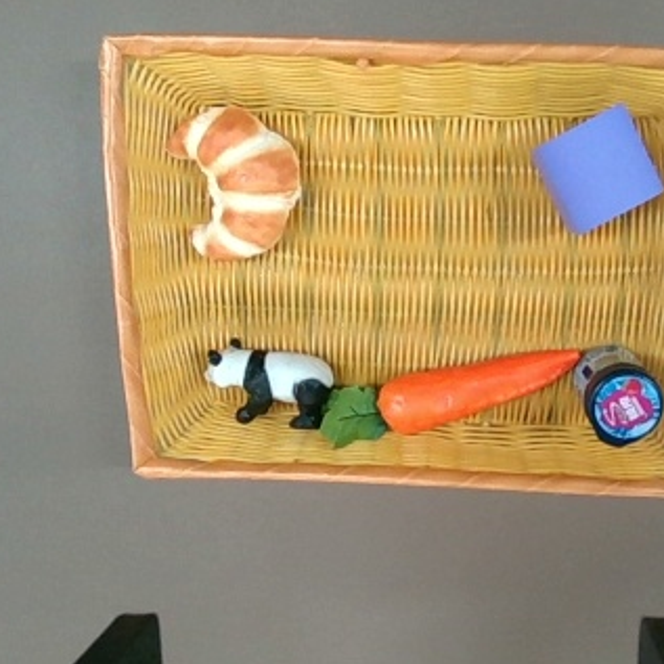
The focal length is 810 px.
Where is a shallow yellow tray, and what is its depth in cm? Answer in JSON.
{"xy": [428, 254], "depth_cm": 57.2}
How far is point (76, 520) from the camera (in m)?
0.621
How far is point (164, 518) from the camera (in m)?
0.619
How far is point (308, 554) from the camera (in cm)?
62.1
